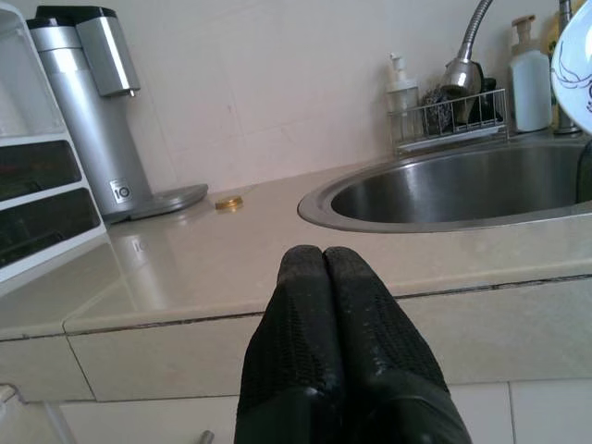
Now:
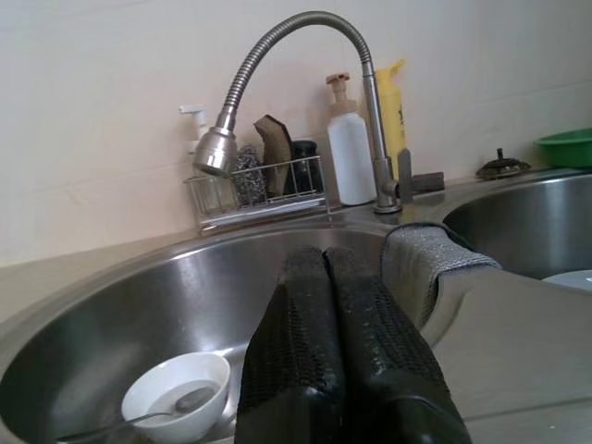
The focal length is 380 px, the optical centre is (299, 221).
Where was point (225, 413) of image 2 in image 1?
hidden
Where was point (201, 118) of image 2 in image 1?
[400, 63]
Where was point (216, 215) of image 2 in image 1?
[409, 141]
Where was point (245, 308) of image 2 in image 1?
[437, 213]
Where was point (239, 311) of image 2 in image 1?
[432, 215]
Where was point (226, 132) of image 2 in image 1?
[468, 62]
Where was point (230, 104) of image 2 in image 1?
[468, 41]
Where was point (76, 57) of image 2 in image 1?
[298, 21]
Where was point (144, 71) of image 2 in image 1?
[351, 28]
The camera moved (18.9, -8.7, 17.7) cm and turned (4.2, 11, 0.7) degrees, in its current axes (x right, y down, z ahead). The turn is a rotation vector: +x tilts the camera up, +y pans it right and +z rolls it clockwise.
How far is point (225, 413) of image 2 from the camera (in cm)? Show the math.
Match in image 1: hidden, so can't triangulate
Depth: about 42.9 cm
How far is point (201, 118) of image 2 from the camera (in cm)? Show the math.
Match in image 1: (400, 63)
Lens distortion: small
With the camera's turn undone = (400, 63) rotated by (-4.2, -11, -0.7) degrees = (322, 98)
Disparity in x = 322 - 201 = 121 px
Pixels from centre = 322 - 299 = 23 px
Depth = (focal length * move right - pixels from centre * move ahead) / disparity = (380 * 18.9 - 23 * 17.7) / 121 = (7182 - 407.1) / 121 = 6774.9 / 121 = 56.0 cm
